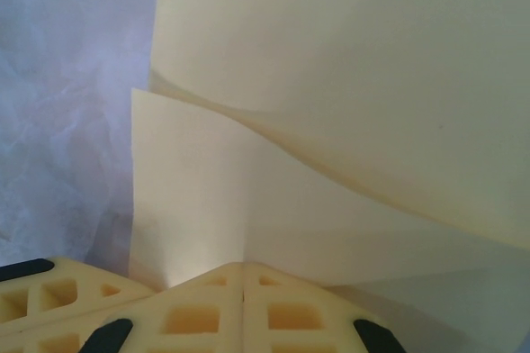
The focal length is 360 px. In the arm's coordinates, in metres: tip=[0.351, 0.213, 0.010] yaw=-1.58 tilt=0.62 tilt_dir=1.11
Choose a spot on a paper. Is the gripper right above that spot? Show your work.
Paper: pixel (370, 44)
Spot straight below the gripper: (249, 277)
Error right in the image ≈ 0.027 m
Error up in the image ≈ 0.059 m
Image right, in the arm's axes = (cos(yaw), sin(yaw)) = (cos(-1.58), sin(-1.58)) = (-0.009, -1.000)
Image up, in the arm's axes = (-sin(yaw), cos(yaw)) = (1.000, -0.009)
Move = error right × image right + error up × image up = 0.027 × (-0.009, -1.000) + 0.059 × (1.000, -0.009) = (0.059, -0.028) m
Target = tip + move = (0.351, 0.213) + (0.059, -0.028) = (0.410, 0.185) m
Distance to move = √(0.059² + (-0.028)²) = 0.065 m
Lined up (within 0.02 m)? 0.065 ≥ 0.02, so no
